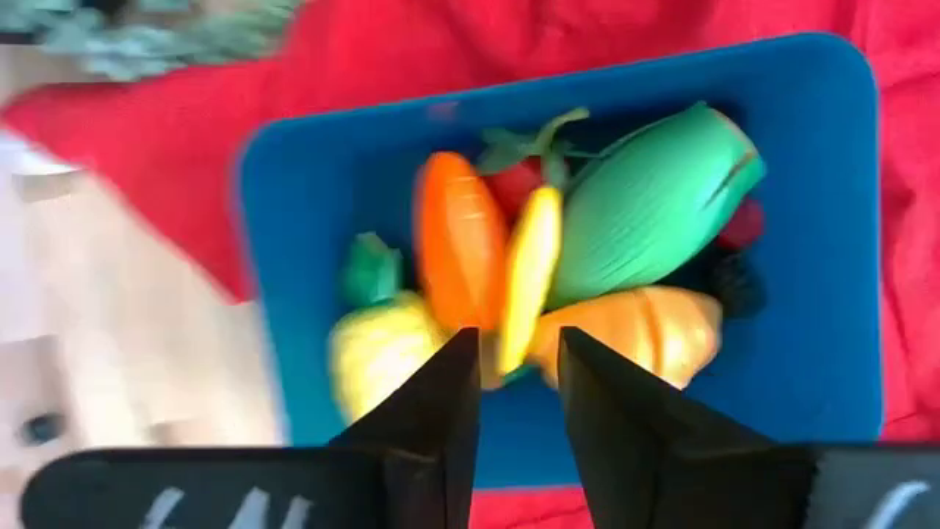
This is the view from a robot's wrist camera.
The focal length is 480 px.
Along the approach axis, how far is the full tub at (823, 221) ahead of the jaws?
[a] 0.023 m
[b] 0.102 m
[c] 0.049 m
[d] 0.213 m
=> [c]
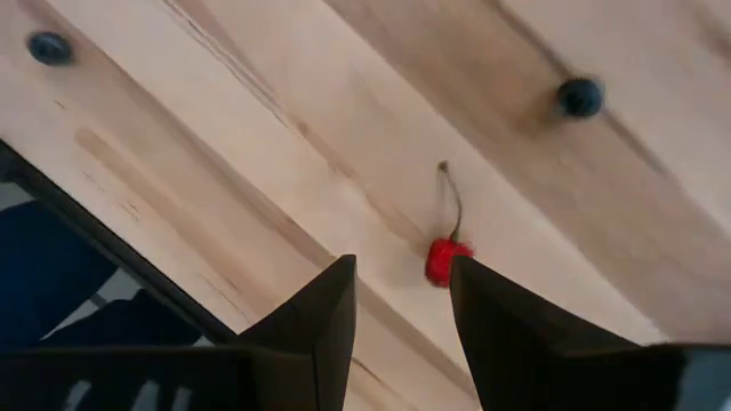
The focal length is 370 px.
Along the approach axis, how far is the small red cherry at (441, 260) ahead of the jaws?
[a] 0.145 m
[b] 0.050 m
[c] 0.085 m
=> [b]
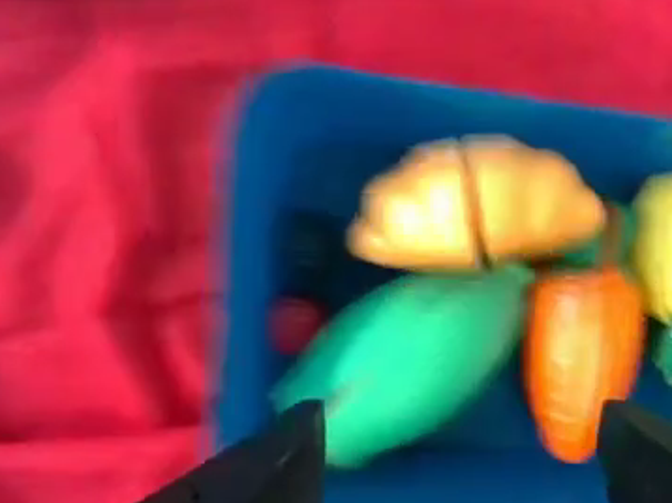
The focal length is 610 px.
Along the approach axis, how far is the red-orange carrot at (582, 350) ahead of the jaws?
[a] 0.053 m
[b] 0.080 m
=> [b]
